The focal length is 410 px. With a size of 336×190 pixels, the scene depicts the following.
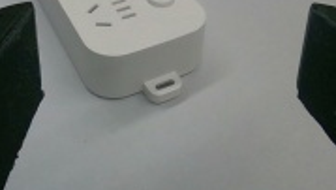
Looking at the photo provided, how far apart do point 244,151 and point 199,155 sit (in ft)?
0.070

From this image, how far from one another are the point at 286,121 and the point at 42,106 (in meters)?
0.123

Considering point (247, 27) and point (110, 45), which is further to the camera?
point (247, 27)

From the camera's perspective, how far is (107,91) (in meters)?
0.205

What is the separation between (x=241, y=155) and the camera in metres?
0.195

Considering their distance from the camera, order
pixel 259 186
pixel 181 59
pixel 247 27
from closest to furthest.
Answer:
pixel 259 186
pixel 181 59
pixel 247 27

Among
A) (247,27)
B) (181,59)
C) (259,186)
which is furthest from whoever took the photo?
(247,27)

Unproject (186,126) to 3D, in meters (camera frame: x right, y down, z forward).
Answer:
(0.009, 0.015, 0.203)

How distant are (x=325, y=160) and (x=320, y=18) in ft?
0.376

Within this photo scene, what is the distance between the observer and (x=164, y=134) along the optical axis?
0.653 ft

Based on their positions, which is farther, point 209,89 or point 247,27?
point 247,27

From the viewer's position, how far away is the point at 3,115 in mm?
84

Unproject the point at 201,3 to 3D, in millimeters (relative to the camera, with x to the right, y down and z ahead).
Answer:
(22, -61, 268)

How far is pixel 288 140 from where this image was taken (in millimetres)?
203

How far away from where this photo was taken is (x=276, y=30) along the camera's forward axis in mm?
255

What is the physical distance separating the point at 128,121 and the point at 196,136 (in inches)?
1.32

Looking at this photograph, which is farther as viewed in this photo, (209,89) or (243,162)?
(209,89)

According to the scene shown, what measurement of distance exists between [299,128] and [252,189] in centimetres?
4.4

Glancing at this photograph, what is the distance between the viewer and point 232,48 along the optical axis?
242 mm

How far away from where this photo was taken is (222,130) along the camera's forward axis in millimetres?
204

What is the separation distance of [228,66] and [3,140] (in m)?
0.164

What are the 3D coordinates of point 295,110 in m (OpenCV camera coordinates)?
(0.065, 0.007, 0.215)

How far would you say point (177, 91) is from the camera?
0.691 feet
